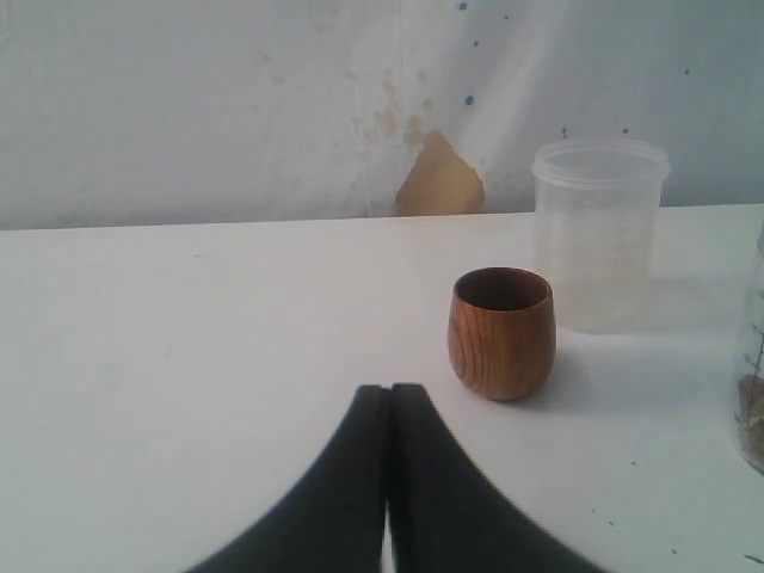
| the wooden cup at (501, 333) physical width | 7 cm |
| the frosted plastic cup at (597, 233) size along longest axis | 17 cm |
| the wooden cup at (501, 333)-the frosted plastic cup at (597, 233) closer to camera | The wooden cup |
